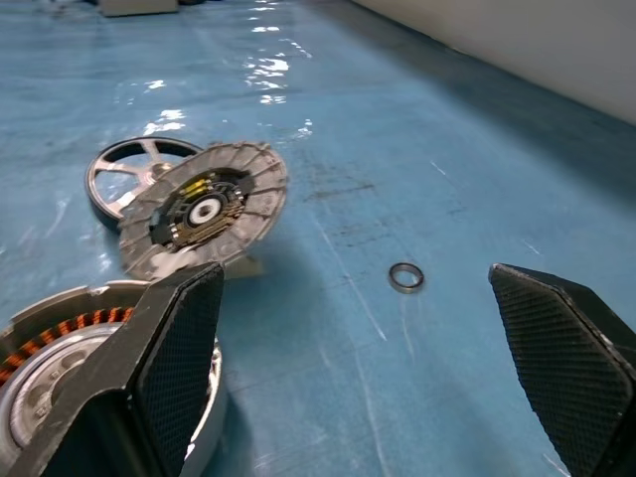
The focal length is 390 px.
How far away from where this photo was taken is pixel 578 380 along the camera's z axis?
0.069 m

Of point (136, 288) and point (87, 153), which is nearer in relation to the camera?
point (136, 288)

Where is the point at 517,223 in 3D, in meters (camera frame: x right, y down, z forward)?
(0.142, -0.013, 0.274)

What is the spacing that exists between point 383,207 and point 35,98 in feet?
1.197

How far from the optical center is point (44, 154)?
12.09 inches

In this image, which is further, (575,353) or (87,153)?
(87,153)

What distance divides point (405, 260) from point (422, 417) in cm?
9.7

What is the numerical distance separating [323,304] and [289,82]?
1.091 feet

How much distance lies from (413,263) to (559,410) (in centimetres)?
16.5

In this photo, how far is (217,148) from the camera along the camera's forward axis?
0.220 meters

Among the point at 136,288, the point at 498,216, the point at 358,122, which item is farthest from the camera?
the point at 358,122

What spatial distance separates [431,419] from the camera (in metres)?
0.165

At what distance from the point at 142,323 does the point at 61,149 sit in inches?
12.40

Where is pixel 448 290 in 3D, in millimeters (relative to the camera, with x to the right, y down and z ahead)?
(76, 28, 222)

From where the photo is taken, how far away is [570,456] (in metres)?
0.070

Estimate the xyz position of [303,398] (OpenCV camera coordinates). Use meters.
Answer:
(-0.005, 0.068, 0.169)

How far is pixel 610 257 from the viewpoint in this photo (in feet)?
0.823

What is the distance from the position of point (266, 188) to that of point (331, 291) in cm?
6.8

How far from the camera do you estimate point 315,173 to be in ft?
1.009

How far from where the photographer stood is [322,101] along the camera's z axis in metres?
0.419

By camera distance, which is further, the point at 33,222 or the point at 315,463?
the point at 33,222

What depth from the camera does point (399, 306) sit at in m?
0.211

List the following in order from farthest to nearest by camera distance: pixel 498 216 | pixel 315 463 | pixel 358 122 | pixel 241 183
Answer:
1. pixel 358 122
2. pixel 498 216
3. pixel 241 183
4. pixel 315 463
